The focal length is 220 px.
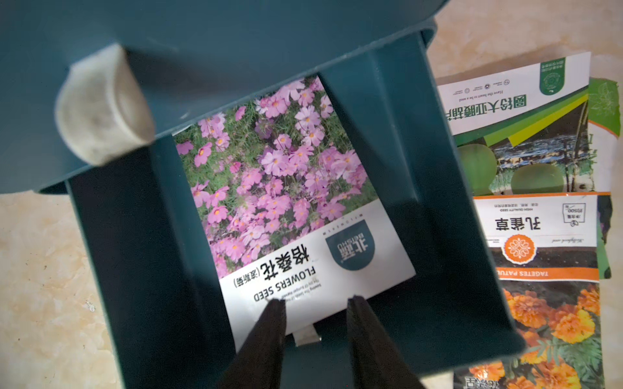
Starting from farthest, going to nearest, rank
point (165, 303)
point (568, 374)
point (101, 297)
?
point (568, 374) > point (165, 303) > point (101, 297)

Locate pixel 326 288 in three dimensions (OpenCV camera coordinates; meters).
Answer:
(0.008, 0.051, 0.124)

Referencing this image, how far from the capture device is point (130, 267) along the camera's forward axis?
0.133 metres

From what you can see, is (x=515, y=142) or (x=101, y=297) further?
(x=515, y=142)

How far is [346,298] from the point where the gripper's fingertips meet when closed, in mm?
33

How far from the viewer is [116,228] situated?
132 millimetres

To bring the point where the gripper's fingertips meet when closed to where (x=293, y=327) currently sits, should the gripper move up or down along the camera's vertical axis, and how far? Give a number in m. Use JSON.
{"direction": "down", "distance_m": 0.022}

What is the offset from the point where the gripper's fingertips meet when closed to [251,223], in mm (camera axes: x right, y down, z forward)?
(-39, -32, 45)

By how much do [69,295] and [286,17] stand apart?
1.361 ft

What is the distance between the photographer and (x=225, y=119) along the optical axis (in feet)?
0.484

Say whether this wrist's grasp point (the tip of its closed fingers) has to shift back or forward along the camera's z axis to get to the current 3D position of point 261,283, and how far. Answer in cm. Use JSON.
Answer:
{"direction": "forward", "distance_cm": 3.8}

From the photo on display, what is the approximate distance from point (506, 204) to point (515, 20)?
164mm

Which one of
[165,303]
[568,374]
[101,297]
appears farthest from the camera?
[568,374]

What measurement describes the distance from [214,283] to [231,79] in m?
0.145

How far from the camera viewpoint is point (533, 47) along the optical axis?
204 millimetres

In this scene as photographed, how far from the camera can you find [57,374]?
0.280m

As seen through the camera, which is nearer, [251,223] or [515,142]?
[251,223]

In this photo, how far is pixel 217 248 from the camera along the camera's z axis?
0.471 feet

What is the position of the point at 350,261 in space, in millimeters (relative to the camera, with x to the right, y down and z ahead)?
(22, 36, 124)

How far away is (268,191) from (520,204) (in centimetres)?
22.1

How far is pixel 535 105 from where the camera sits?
0.196 m

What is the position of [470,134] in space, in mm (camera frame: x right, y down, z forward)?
(149, -51, 205)

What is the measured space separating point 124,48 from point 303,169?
3.70 inches

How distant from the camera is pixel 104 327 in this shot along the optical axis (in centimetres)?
27.2

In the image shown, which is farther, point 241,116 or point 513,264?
point 513,264

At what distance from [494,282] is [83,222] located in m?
0.201

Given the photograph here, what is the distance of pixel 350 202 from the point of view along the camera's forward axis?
12.9 cm
